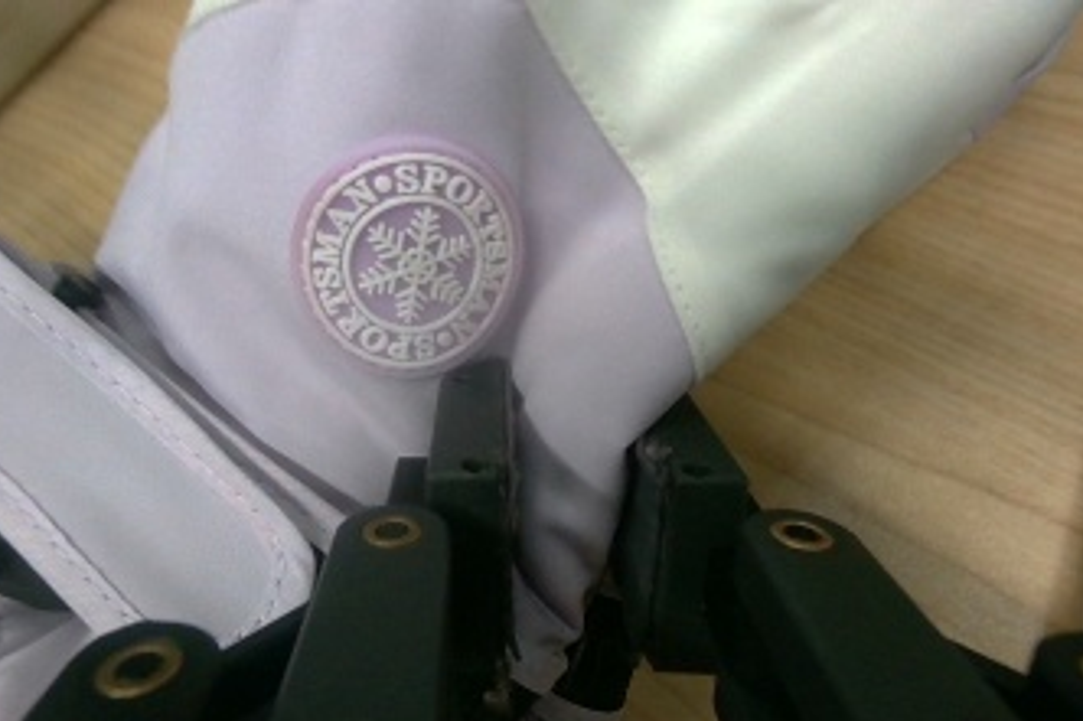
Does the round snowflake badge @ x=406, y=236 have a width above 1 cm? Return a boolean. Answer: true
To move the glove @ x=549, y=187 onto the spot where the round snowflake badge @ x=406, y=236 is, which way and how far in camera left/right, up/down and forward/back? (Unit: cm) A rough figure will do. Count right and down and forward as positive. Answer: (-2, +1, +0)
